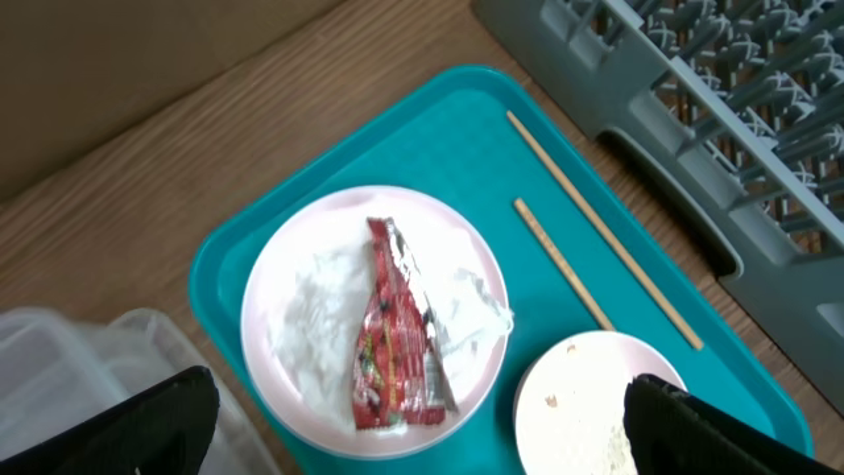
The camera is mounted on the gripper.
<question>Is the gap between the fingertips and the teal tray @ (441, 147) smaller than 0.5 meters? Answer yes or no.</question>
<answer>yes</answer>
